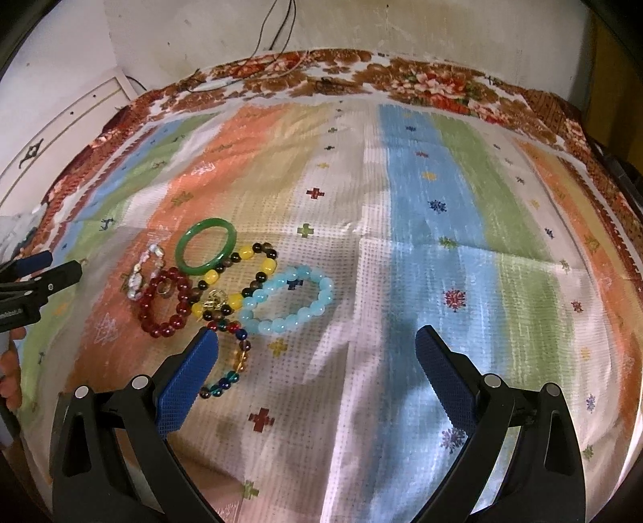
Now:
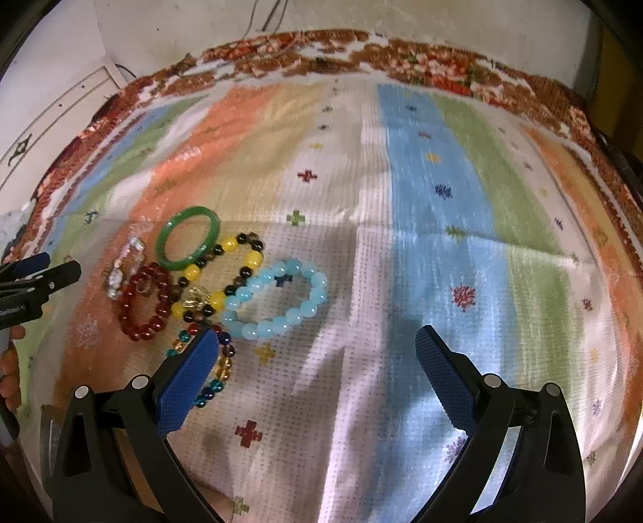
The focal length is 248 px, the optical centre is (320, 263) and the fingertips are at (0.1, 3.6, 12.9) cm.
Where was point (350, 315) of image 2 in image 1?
[353, 314]
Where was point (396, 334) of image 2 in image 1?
[394, 331]
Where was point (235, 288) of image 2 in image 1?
[252, 290]
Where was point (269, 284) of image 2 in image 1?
[282, 287]
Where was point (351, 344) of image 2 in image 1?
[354, 339]
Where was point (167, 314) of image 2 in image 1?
[187, 313]
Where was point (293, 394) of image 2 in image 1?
[302, 383]
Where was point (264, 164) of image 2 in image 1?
[275, 181]
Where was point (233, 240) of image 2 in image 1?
[249, 249]
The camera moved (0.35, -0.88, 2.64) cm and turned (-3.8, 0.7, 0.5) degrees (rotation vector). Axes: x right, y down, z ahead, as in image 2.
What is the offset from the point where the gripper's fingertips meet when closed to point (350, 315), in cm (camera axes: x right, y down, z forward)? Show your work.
Match in image 1: (353, 314)
Lens distortion: small
With the camera's turn undone = (353, 314) rotated by (3.8, -0.7, -0.5) degrees = (350, 297)
Disparity in y = 297 - 315 = -18 px
Pixels from centre = 297 - 263 = 34 px
Depth = (focal length · move down - pixels from centre · move ahead) / disparity = (248 · (-0.88) - 34 · 2.64) / (-18) = (-218.24 - 89.76) / (-18) = -308 / (-18) = 17.1 cm
Right of the camera = (x - centre x) · depth / focal length = (350 - 320) · 17.1 / 248 = 2.1 cm
Down from the camera = (y - centre y) · depth / focal length = (315 - 263) · 17.1 / 248 = 3.6 cm
From the fingertips = (right, down, depth) - fingertips = (2.1, 3.6, 17.1) - (0.1, 3.6, 12.9) = (2.0, 0.0, 4.2) cm
Between the fingers? no
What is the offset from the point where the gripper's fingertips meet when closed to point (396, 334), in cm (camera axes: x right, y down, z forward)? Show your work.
Match in image 1: (394, 331)
Lens distortion: small
With the camera's turn undone = (394, 331) rotated by (3.8, -0.7, -0.5) degrees = (390, 313)
Disparity in y = 313 - 334 = -21 px
Pixels from centre = 313 - 263 = 50 px
Depth = (focal length · move down - pixels from centre · move ahead) / disparity = (248 · (-0.88) - 50 · 2.64) / (-21) = (-218.24 - 132) / (-21) = -350.24 / (-21) = 16.7 cm
Right of the camera ≈ 5.4 cm
Down from the camera ≈ 5.1 cm
From the fingertips = (right, down, depth) - fingertips = (5.4, 5.1, 16.7) - (0.1, 3.6, 12.9) = (5.3, 1.5, 3.8) cm
Between the fingers? no
